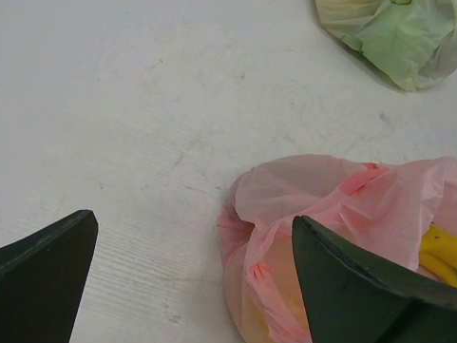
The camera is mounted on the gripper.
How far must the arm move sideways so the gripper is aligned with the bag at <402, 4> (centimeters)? right 23.4
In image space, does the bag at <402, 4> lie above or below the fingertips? above
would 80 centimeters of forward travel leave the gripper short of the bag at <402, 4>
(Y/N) N
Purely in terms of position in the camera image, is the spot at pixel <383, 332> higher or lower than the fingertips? lower
